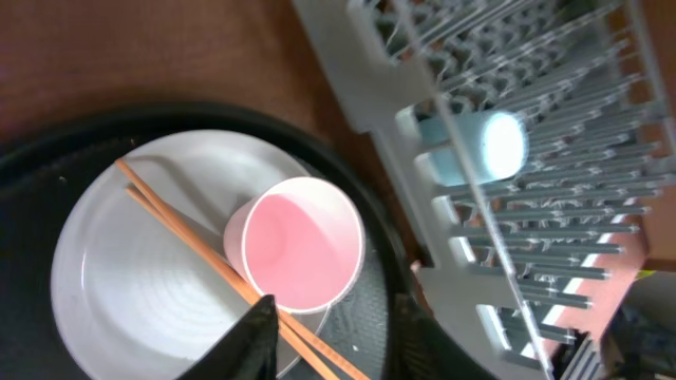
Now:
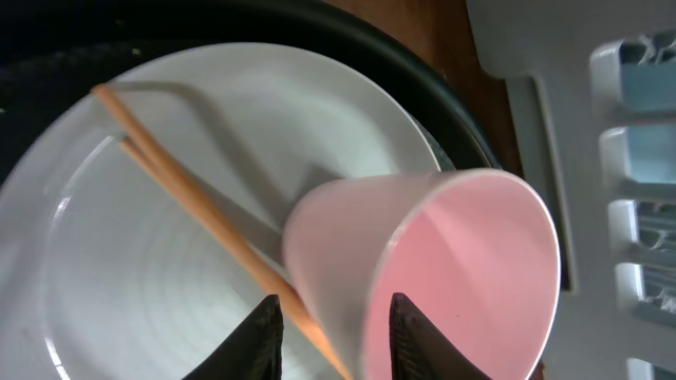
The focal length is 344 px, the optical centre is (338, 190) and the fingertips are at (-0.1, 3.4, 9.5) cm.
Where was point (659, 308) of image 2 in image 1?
[479, 263]
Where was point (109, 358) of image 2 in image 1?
[119, 317]
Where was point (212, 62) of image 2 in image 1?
[175, 143]
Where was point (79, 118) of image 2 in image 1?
[108, 177]
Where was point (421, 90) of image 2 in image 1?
[304, 146]
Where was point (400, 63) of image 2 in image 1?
[286, 133]
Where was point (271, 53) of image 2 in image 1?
[208, 134]
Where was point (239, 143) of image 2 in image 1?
[193, 185]
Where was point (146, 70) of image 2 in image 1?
[141, 150]
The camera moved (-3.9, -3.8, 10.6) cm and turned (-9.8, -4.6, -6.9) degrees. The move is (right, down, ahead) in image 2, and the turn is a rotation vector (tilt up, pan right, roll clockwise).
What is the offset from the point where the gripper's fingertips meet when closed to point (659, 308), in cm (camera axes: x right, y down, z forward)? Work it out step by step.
Same point in image 1: (479, 263)
Lens distortion: small
With the camera's turn undone = (479, 263) rotated by (9.8, 4.6, 6.9) degrees = (502, 223)
Disparity in x = 502 − 659 = -157 px
Pixels from centre = 502 − 338 = 164 px
Depth = (focal length × move right − pixels from centre × move ahead) ÷ disparity = (344 × (-3.9) − 164 × 10.6) ÷ (-157) = (-1341.6 − 1738.4) ÷ (-157) = -3080 ÷ (-157) = 19.6 cm
Right of the camera ≈ 18.5 cm
Down from the camera ≈ 6.8 cm
From the fingertips = (right, down, depth) − fingertips = (18.5, 6.8, 19.6) − (-0.1, 3.4, 9.5) = (18.6, 3.4, 10.1) cm
If I closed now, would that point be between the fingertips? no
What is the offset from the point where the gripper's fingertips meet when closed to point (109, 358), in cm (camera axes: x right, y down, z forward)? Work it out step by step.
Same point in image 1: (119, 317)
Lens distortion: small
With the camera's turn undone = (119, 317) rotated by (9.8, 4.6, 6.9) degrees = (155, 227)
Disparity in y = 227 − 358 = -131 px
Pixels from centre = 227 − 190 = 37 px
Depth = (focal length × move down − pixels from centre × move ahead) ÷ disparity = (344 × (-3.8) − 37 × 10.6) ÷ (-131) = (-1307.2 − 392.2) ÷ (-131) = -1699.4 ÷ (-131) = 13.0 cm
Right of the camera ≈ -8.8 cm
Down from the camera ≈ 6.4 cm
From the fingertips = (right, down, depth) − fingertips = (-8.8, 6.4, 13.0) − (-0.1, 3.4, 9.5) = (-8.7, 3.0, 3.5) cm
If I closed now, would that point be between the fingertips? no
